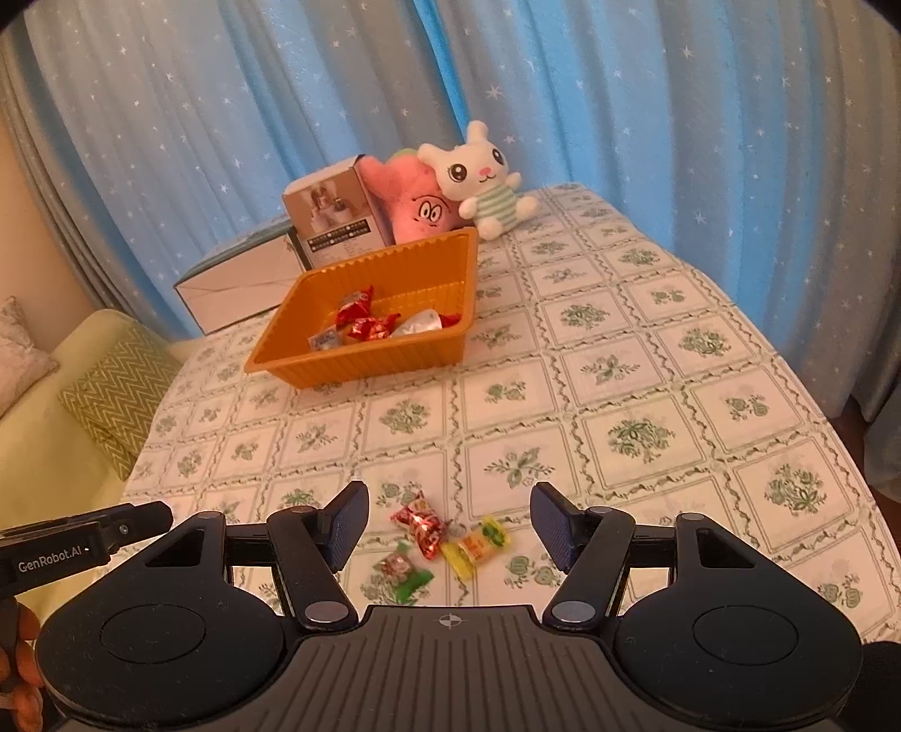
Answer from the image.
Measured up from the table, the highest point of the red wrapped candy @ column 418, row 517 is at 1.6 centimeters.
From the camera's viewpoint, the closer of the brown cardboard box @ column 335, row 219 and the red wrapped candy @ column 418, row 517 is the red wrapped candy.
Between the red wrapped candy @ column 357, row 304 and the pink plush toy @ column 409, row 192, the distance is 23.3 centimeters.
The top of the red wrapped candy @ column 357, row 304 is 3.7 centimeters above the table.
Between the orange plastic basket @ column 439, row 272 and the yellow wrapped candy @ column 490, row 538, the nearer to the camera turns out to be the yellow wrapped candy.
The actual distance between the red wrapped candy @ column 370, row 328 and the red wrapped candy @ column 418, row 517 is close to 28.7 centimeters.
